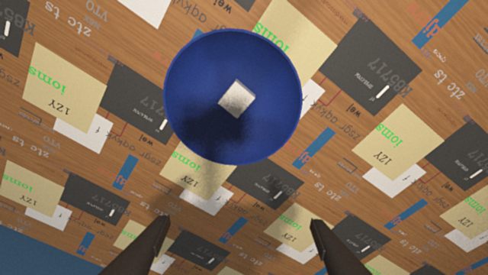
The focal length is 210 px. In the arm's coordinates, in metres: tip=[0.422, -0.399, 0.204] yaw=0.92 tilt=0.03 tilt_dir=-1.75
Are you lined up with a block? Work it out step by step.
Block: pixel (236, 98)
Going straight down, the gripper lands at: (247, 111)
Error right in the picture ≈ -0.016 m
Error up in the picture ≈ 0.026 m
Picture right, in the arm's axes = (cos(yaw), sin(yaw)) = (cos(0.92), sin(0.92)) = (0.606, 0.796)
Picture up, in the arm's axes = (-sin(yaw), cos(yaw)) = (-0.796, 0.606)
Move = error right × picture right + error up × picture up = -0.016 × (0.606, 0.796) + 0.026 × (-0.796, 0.606) = (-0.030, 0.003) m
Goal = tip + move = (0.422, -0.399) + (-0.030, 0.003) = (0.392, -0.396) m
Length of the move = √((-0.030)² + 0.003²) = 0.030 m
Lined up (within 0.02 m)? 0.030 ≥ 0.02, so no
